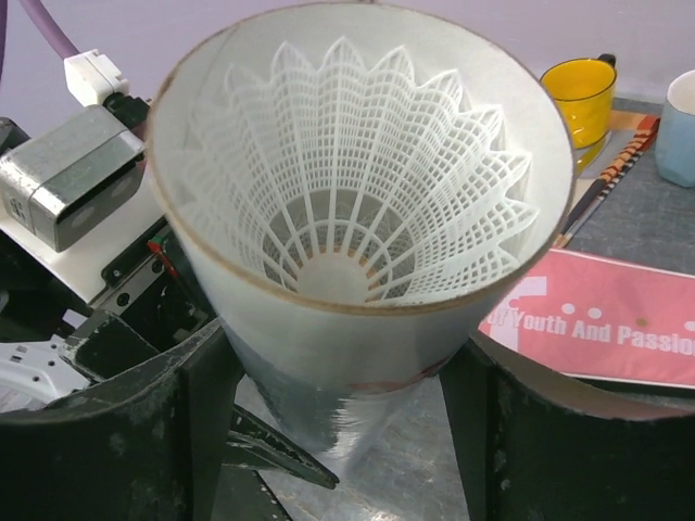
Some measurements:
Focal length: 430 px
camera to the surface at (166, 408) distance pls
Tell me briefly. 3.3 inches, roughly.
I'm checking: the white shuttlecock @ (348, 185) further than 2 inches from the camera? Answer yes or no. Yes.
which one is more distant the surface at (527, 139) or the surface at (356, 329)
Tell me briefly. The surface at (527, 139), I'd say.
What's the camera depth reading for the surface at (607, 359)? Tell me briefly. 15.6 inches.
Compute the depth difference, the surface at (377, 203) minus the surface at (530, 431). Tell me briefly. By about 2.5 inches.
How far does the white shuttlecock @ (348, 185) sit from the surface at (166, 408)? Answer in a sentence. My estimate is 3.3 inches.
